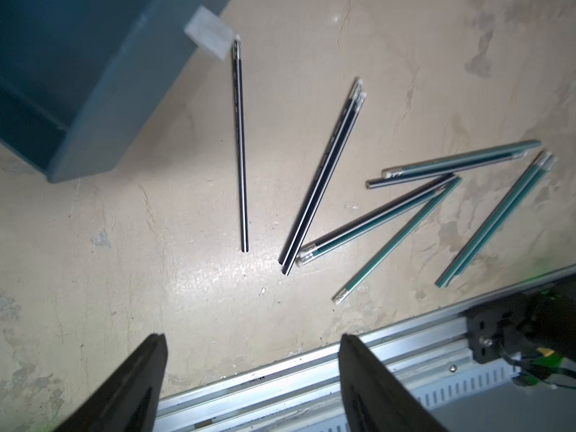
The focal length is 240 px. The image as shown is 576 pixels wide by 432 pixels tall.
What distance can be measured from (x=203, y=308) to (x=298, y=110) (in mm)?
204

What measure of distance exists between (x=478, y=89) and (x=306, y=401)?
0.369 metres

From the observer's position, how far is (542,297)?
0.343 m

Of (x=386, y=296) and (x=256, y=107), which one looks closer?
(x=256, y=107)

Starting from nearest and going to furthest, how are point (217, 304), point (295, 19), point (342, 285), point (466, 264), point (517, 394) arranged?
1. point (295, 19)
2. point (217, 304)
3. point (342, 285)
4. point (466, 264)
5. point (517, 394)

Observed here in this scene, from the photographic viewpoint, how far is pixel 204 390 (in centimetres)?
25.9

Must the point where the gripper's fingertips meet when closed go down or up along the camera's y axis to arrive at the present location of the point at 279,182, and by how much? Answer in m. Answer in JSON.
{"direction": "up", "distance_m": 0.079}

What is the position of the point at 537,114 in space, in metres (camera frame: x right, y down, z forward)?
(0.266, -0.103, 0.298)

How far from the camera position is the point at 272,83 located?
214mm

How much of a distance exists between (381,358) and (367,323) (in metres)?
0.049

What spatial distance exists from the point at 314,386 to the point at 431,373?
0.487 feet

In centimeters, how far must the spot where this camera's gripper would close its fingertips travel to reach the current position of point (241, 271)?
15.1

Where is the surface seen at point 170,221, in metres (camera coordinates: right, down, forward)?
(-0.111, 0.005, 0.214)

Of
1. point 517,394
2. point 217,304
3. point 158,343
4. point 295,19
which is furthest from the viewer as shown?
point 517,394

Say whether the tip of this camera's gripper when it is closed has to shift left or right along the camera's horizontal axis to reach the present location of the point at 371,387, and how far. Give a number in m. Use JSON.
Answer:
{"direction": "right", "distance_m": 0.039}

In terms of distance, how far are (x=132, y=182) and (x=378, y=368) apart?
0.708 ft

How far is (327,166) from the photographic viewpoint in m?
0.243

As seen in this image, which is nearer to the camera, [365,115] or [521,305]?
[365,115]

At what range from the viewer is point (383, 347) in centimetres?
30.7

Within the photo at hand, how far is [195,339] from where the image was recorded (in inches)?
9.61

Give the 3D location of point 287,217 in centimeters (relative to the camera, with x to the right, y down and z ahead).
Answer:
(-0.2, 0.1, 24.4)

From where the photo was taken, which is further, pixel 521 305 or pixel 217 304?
pixel 521 305

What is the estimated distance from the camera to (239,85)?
0.672 feet

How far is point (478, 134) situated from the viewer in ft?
0.929

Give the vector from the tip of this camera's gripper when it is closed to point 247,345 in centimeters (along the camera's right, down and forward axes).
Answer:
(-3.2, 8.3, 16.6)

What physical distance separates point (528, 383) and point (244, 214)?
1.413 feet

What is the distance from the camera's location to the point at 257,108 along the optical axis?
215 millimetres
